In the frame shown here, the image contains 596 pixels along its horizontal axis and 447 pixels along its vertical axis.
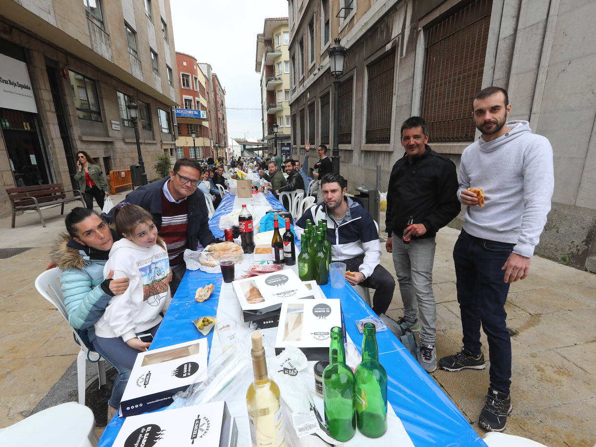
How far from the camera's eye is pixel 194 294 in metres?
2.05

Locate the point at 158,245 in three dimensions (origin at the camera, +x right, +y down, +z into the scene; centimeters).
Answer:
(-112, 17, 224)

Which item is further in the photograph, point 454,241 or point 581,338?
point 454,241

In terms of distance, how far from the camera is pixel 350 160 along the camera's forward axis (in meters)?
11.7

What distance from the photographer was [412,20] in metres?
6.78

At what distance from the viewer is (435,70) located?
6264 millimetres

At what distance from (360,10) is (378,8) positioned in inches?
72.3

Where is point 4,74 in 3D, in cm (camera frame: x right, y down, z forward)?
(-859, -436, 833)

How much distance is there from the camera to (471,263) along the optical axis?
217 cm

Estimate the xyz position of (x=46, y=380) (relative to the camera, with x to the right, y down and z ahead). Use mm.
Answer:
(-2270, 1422, 2560)

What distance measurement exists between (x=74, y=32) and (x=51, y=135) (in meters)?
3.51

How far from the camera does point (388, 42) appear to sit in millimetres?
7969

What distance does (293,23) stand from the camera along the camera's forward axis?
20432mm

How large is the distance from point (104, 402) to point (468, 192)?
10.9ft

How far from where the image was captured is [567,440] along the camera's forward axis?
5.75ft

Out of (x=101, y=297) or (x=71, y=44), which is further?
(x=71, y=44)

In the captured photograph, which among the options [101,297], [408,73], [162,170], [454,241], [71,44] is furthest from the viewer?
[162,170]

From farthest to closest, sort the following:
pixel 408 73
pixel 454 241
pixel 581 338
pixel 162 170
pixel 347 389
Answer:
pixel 162 170
pixel 408 73
pixel 454 241
pixel 581 338
pixel 347 389

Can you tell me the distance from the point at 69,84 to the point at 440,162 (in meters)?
14.3

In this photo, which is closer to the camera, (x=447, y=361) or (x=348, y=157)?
(x=447, y=361)

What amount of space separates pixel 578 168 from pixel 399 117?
471 cm

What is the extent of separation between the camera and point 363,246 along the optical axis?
270 cm

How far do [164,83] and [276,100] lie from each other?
60.9ft
